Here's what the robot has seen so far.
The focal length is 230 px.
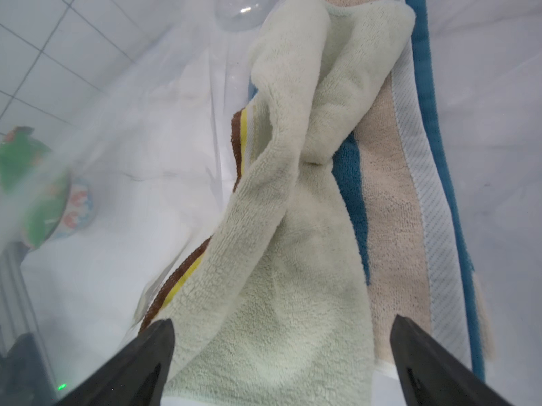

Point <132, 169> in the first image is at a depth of thirty-seven centimetres.
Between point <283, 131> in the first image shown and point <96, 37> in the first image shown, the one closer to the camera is point <283, 131> in the first image shown.
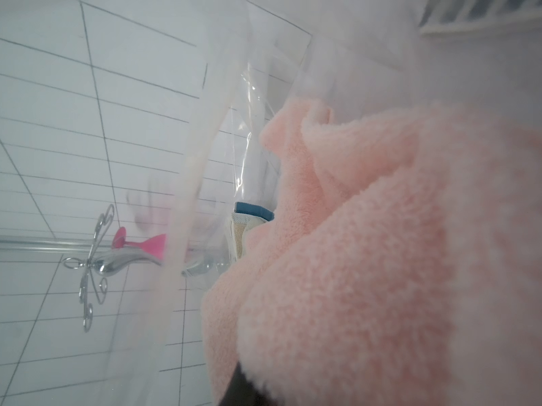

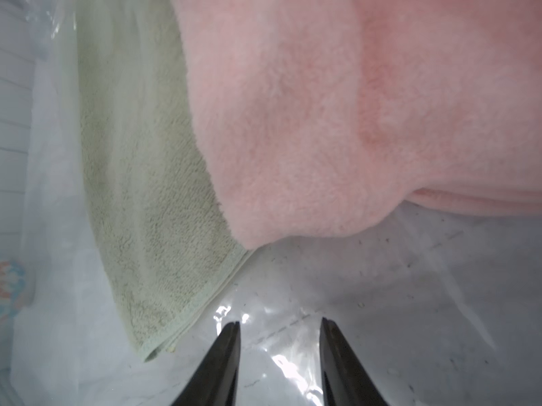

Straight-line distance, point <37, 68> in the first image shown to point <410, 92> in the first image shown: fifty-three centimetres.
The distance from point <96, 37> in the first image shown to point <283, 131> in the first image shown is forty-five centimetres.
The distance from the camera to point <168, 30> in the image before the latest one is thirty-three centimetres.
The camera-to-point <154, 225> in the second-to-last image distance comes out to sixty-eight centimetres.
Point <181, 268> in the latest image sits fourteen centimetres from the camera.
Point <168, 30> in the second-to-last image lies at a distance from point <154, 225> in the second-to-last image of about forty-nine centimetres.
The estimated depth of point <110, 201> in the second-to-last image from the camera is fifty-nine centimetres.
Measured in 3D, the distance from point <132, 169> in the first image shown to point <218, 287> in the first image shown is thirty centimetres.
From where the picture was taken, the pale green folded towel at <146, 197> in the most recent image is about fifteen centimetres away.
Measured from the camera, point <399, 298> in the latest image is ten centimetres away.
